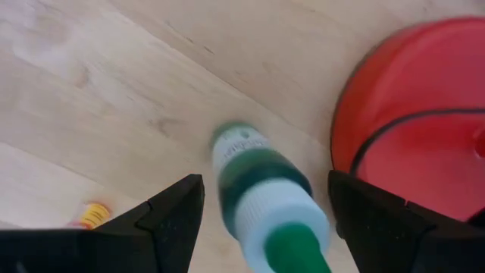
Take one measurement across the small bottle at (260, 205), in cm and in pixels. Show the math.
Real size ≈ 3.4 cm
Opposite edges: (225, 224), (307, 182)
Size in the image = sqrt((307 - 225)^2 + (224 - 182)^2) = 92 px
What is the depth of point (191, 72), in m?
0.145
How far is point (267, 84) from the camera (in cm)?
15.6
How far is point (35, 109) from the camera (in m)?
0.135
